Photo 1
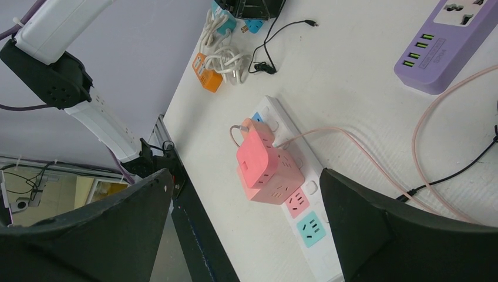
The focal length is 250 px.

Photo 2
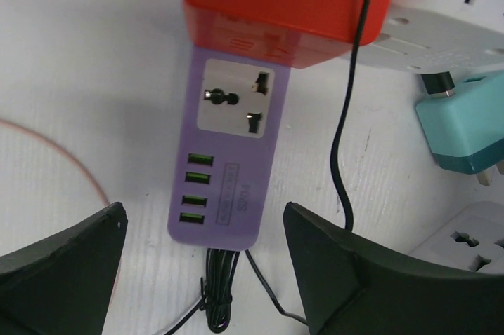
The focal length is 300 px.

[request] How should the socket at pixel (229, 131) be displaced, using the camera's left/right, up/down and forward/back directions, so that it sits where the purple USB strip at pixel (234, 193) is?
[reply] 0.3 cm to the right, then 3.1 cm down, then 0.7 cm forward.
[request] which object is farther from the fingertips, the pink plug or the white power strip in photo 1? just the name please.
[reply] The white power strip.
